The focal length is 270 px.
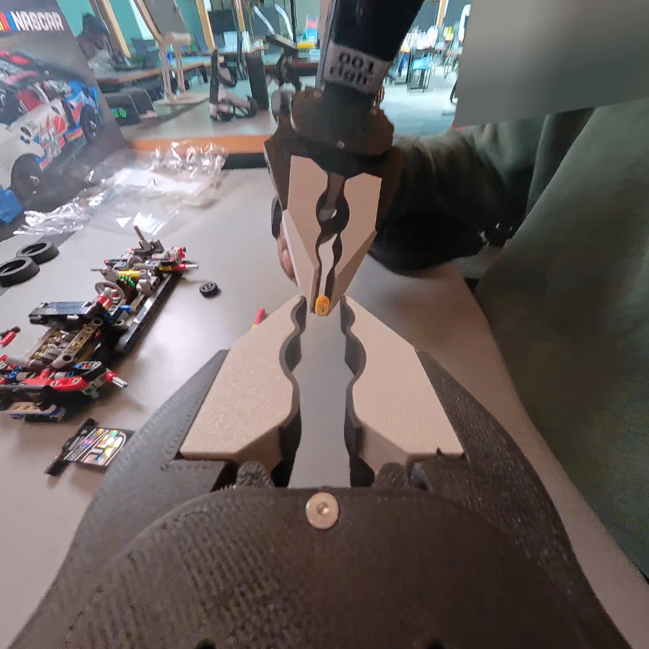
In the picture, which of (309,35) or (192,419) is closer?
(192,419)

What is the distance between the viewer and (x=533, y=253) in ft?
0.75

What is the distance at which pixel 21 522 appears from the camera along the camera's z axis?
17.3cm

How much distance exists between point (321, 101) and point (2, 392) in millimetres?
312

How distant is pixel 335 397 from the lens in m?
0.23

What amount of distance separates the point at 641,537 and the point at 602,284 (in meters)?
0.14

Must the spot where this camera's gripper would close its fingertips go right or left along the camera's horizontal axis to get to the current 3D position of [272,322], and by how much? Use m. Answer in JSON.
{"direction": "left", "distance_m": 0.021}

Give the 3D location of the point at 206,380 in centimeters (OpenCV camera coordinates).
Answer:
(-3.6, 1.7, 8.3)

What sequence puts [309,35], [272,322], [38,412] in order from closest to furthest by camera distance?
1. [272,322]
2. [38,412]
3. [309,35]

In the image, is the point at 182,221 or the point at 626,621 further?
the point at 182,221

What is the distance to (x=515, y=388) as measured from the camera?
0.22 m

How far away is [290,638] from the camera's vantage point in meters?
0.04

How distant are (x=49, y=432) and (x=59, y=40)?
0.62 meters

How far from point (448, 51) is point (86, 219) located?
19.422 ft

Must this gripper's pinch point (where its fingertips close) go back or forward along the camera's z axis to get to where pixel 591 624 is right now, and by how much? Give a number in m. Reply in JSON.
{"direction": "back", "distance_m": 0.112}

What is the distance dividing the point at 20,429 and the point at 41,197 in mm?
451

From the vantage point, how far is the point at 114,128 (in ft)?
1.75

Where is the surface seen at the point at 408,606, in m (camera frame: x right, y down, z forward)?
(0.012, 0.041, 0.040)

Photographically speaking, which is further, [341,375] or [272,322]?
[341,375]

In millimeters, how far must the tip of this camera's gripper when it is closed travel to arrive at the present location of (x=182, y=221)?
413

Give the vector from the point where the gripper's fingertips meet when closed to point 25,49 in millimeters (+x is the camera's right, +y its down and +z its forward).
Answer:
(-445, -395, 253)

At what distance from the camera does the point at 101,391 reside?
237 millimetres

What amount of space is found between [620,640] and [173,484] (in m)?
0.08

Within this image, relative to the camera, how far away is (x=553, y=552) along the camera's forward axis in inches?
1.91

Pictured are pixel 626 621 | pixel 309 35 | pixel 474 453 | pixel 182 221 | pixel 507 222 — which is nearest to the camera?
pixel 474 453

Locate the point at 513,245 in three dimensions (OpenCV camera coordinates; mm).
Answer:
(175, -73, 252)

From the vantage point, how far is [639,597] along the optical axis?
14.0 cm
